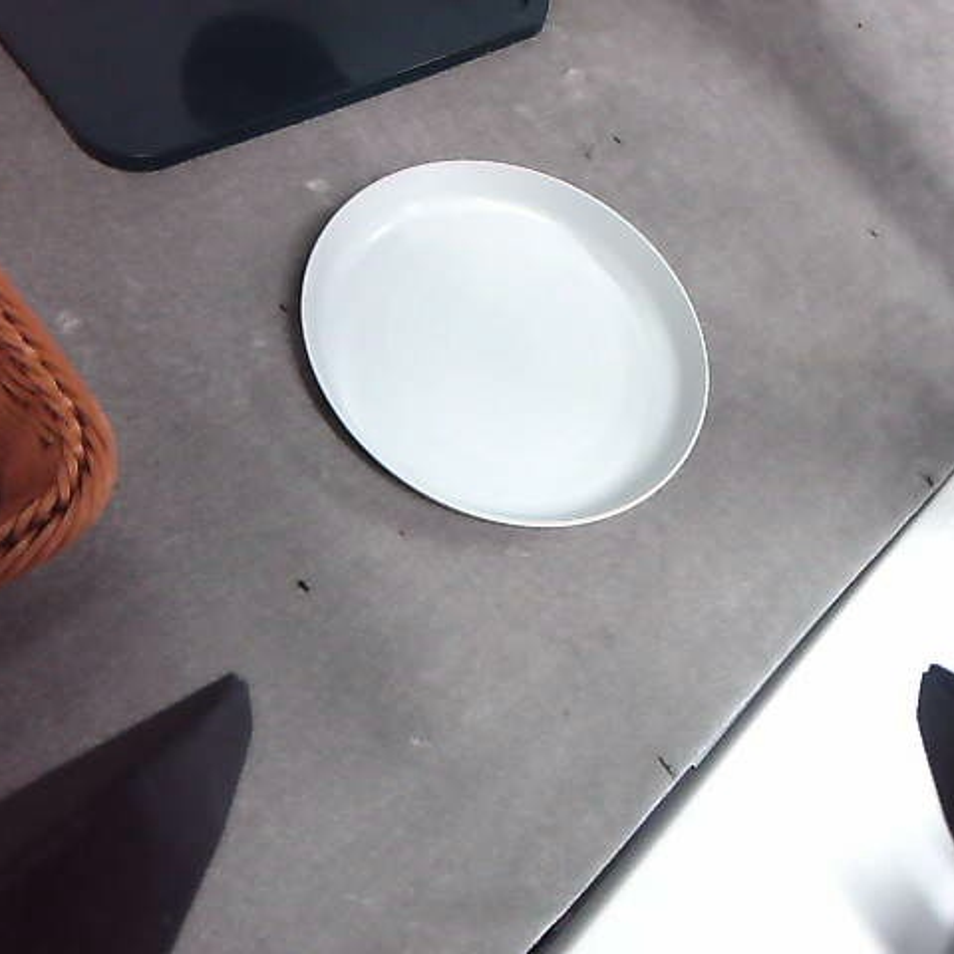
In which direction and by how much should the end effector translate sideways to align with the grey plate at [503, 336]?
A) right: 4.0 cm B) left: 4.0 cm
B) left: 4.0 cm
Along the approach direction, how far is the grey plate past the fingertips?
A) 30.8 cm B) 3.9 cm C) 7.7 cm D) 15.4 cm
A) 30.8 cm
